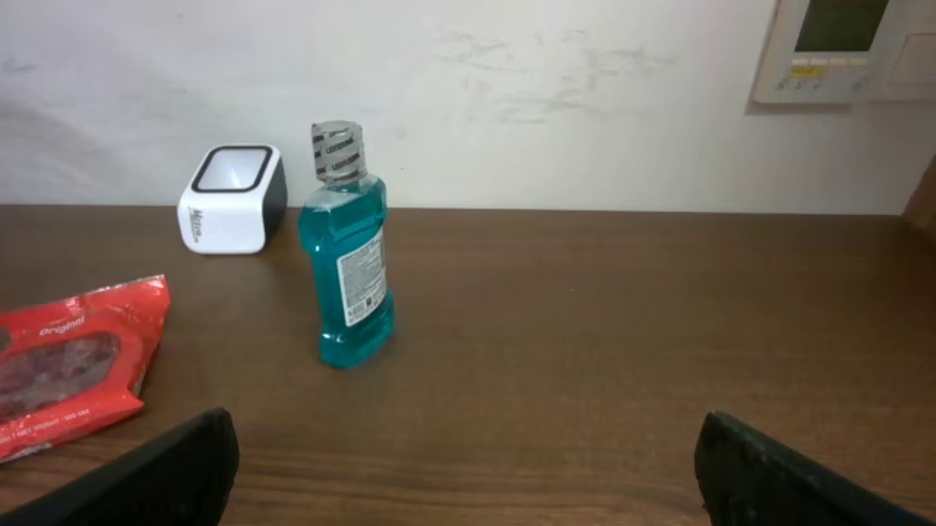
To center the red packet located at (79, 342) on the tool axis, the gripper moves 30.6 cm left and 14.2 cm down.
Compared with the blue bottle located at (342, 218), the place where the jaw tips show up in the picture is lower.
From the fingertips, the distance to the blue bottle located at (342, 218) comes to 22.9 cm.
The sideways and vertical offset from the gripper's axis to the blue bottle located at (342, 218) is 7.8 cm left and 2.9 cm down.
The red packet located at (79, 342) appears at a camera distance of 37.2 cm.
